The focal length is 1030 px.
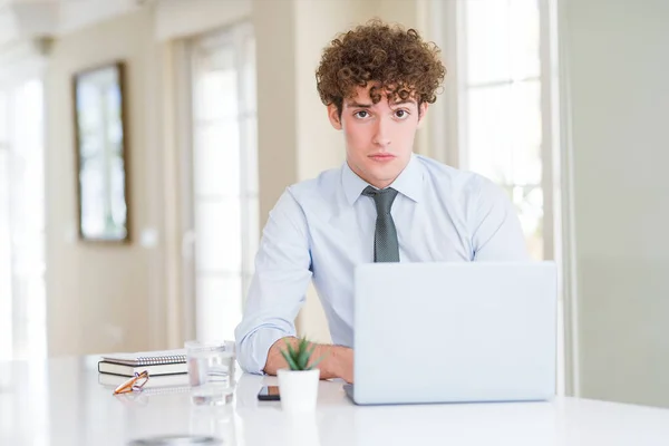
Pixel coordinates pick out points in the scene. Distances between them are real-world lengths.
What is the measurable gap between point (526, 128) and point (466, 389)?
7.83 feet

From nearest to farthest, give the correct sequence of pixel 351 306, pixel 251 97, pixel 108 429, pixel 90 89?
pixel 108 429 < pixel 351 306 < pixel 251 97 < pixel 90 89

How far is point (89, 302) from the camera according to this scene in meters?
7.21

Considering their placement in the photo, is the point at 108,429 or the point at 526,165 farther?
the point at 526,165

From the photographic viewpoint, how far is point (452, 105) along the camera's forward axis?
14.1 feet

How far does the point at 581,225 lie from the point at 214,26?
107 inches

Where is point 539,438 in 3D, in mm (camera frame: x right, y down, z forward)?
(302, 318, 1516)

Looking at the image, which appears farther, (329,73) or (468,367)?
(329,73)

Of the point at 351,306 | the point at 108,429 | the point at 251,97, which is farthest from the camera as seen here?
the point at 251,97

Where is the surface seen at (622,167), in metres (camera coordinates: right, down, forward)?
(0.96, -0.18, 3.41)

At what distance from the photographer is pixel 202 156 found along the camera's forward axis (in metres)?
6.00

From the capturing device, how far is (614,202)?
3.43 meters

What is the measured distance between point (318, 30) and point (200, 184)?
1.82 m

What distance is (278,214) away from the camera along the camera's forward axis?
2.51 metres

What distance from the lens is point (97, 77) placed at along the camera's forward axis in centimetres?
697

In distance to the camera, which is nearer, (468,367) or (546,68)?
(468,367)

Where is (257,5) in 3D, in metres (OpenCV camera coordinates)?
(-0.35, -0.99, 4.65)

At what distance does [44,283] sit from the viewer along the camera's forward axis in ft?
26.0

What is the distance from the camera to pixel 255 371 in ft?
7.31

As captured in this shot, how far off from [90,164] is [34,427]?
5581 mm

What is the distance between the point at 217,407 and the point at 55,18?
20.4 ft

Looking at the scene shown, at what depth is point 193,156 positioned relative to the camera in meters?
6.08

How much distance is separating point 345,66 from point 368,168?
250 millimetres
